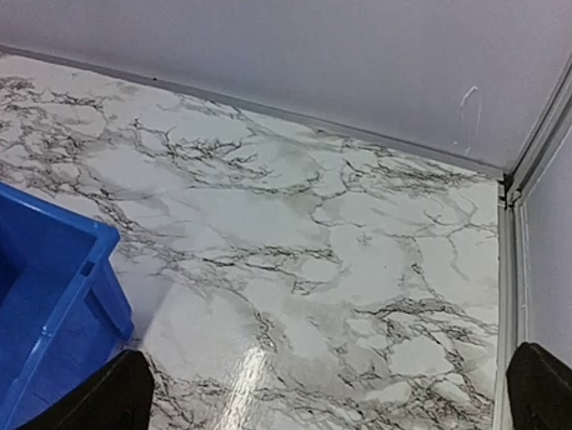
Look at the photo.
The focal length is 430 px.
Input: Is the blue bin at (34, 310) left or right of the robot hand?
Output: That's left.
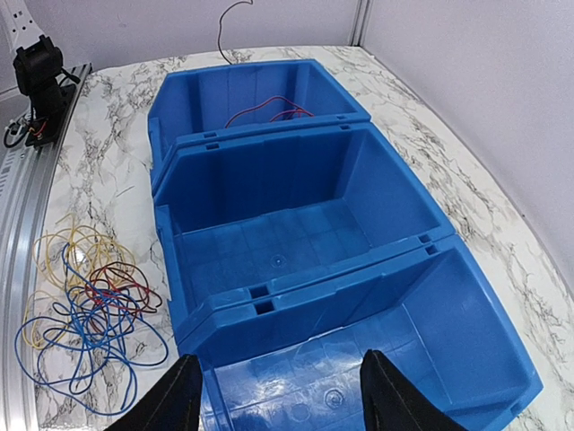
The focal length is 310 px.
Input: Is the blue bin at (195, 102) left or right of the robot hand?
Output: That's left.
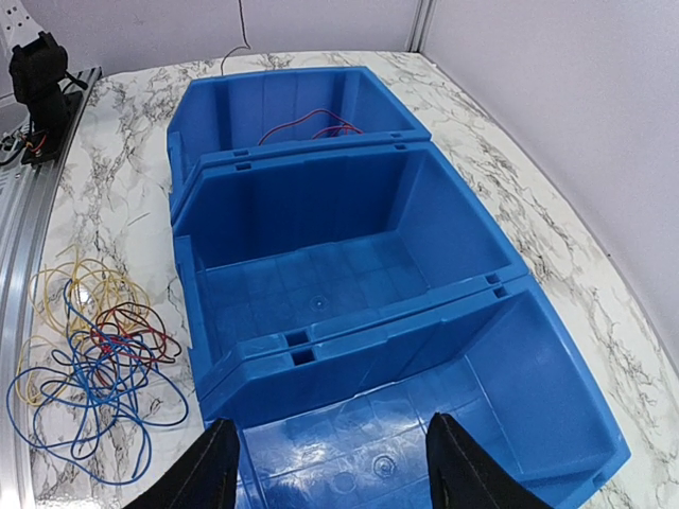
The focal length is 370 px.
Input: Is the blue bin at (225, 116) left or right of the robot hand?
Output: That's left.
